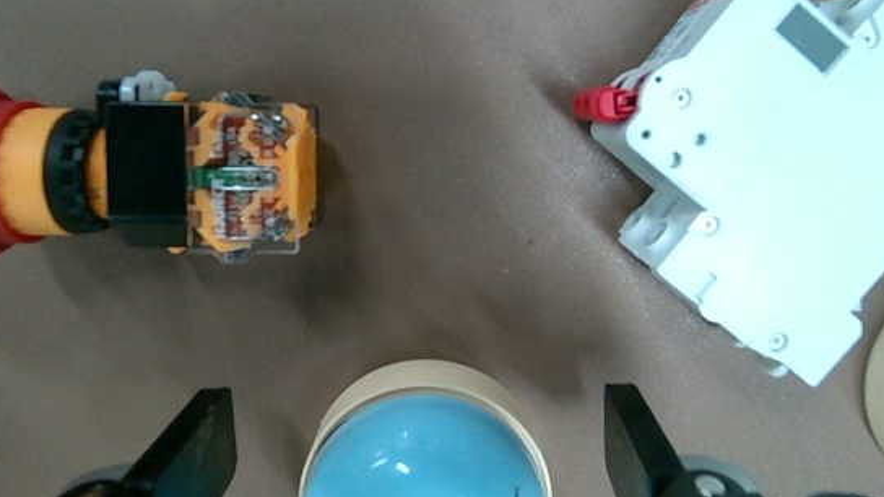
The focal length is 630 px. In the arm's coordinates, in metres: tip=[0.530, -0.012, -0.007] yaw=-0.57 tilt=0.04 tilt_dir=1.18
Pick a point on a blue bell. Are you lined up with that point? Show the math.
Blue bell: at (426, 473)
Going straight down, the gripper lands at: (418, 396)
Error right in the image ≈ 0.004 m
Error up in the image ≈ -0.002 m
Image right, in the arm's axes = (cos(yaw), sin(yaw)) = (cos(-0.57), sin(-0.57)) = (0.842, -0.540)
Image up, in the arm's axes = (-sin(yaw), cos(yaw)) = (0.540, 0.842)
Move = error right · image right + error up · image up = 0.004 · (0.842, -0.540) + (-0.002) · (0.540, 0.842) = (0.002, -0.004) m
Target = tip + move = (0.530, -0.012) + (0.002, -0.004) = (0.532, -0.016) m
Distance to move = √(0.002² + (-0.004)²) = 0.004 m
Lined up (within 0.02 m)? 0.004 < 0.02, so yes
